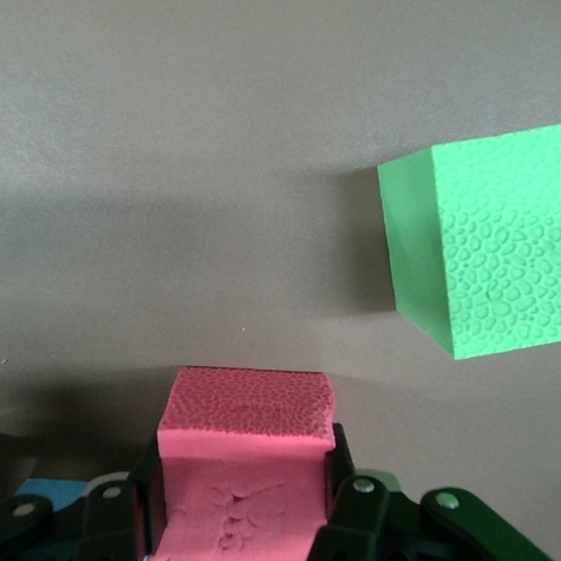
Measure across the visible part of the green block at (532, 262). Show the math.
True size ≈ 5.9 cm
Opposite edges: (510, 133), (547, 343)
Size in the image = √((547 − 510)² + (343 − 133)²) = 213 px
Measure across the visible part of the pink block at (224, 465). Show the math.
True size ≈ 4.7 cm
Opposite edges: (162, 463), (324, 469)
Size in the image = √((324 − 162)² + (469 − 463)²) = 162 px
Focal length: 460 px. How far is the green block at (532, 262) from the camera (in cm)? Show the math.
Depth = focal length × true size ÷ size in the image = 460 × 5.9 ÷ 213 = 12.7 cm
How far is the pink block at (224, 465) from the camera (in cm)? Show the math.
Depth = focal length × true size ÷ size in the image = 460 × 4.7 ÷ 162 = 13.3 cm
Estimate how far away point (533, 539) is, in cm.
20.8
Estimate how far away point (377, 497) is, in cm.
11.0
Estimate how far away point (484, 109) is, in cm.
17.7
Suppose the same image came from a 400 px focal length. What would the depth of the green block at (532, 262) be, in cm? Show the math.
Depth = focal length × true size ÷ size in the image = 400 × 5.9 ÷ 213 = 11.1 cm
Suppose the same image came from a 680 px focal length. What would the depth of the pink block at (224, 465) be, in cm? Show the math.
Depth = focal length × true size ÷ size in the image = 680 × 4.7 ÷ 162 = 19.7 cm
